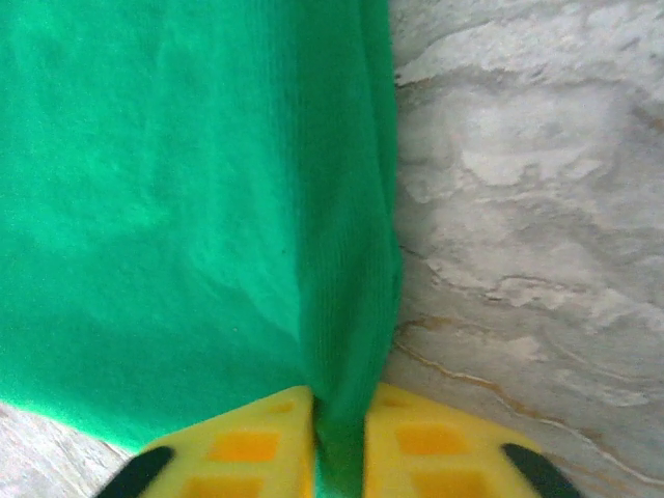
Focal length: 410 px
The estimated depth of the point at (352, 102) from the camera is 71 millimetres.
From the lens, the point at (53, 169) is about 124 millimetres away.
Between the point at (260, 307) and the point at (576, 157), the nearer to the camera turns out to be the point at (576, 157).
